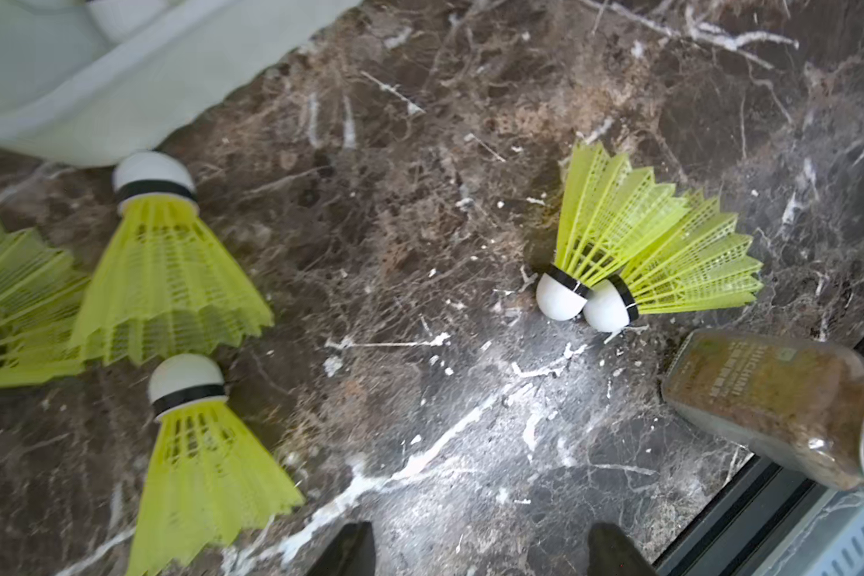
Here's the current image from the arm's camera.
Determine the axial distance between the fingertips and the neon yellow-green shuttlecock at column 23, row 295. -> 91 millimeters
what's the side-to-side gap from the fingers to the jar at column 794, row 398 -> 137 millimeters right
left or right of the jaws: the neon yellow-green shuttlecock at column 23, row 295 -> left
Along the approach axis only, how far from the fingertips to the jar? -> 75 millimeters
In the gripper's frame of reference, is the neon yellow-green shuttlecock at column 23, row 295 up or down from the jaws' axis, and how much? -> 21 millimeters up
